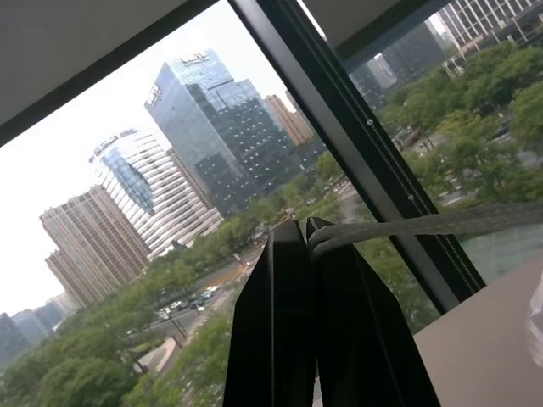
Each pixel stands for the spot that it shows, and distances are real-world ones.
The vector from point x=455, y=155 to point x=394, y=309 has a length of 97.2 centimetres.
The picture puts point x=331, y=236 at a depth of 7.7 centimetres.
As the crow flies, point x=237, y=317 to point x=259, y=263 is 1.3 centimetres.
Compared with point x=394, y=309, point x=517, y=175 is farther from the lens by 86.0 centimetres.
